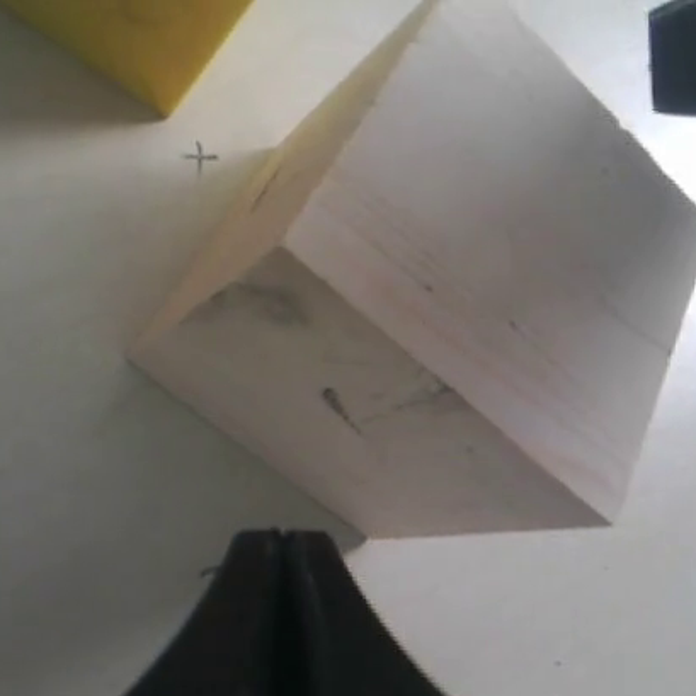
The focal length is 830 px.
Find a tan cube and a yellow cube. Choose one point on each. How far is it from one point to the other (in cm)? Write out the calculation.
Tan cube: pixel (429, 315), depth ≈ 13.4 cm
Yellow cube: pixel (154, 43), depth ≈ 19.2 cm
Offset in the image plane ≈ 8.4 cm
Depth offset = 19.2 - 13.4 = 5.8 cm
Total distance = √(offset in the image plane² + depth offset²) = √(8.4² + 5.8²) = 10.2 cm
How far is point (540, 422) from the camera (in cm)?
14.1
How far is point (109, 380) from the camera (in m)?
0.193
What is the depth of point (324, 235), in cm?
12.9
